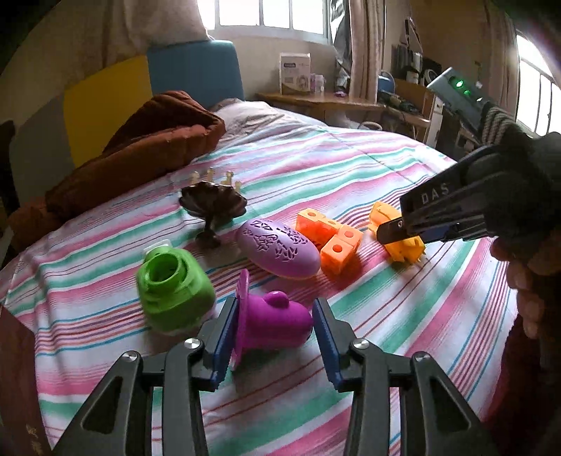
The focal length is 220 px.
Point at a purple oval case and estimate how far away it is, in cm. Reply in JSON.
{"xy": [276, 249], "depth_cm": 15.5}
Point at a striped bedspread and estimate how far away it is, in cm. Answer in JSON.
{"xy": [350, 168], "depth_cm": 30.3}
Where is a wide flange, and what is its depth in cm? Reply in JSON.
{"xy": [242, 319], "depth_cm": 9.0}
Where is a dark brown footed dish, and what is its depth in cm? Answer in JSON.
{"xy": [211, 207], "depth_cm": 17.9}
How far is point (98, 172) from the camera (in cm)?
23.5
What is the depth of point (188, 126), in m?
0.32
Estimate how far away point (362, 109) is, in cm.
80.1
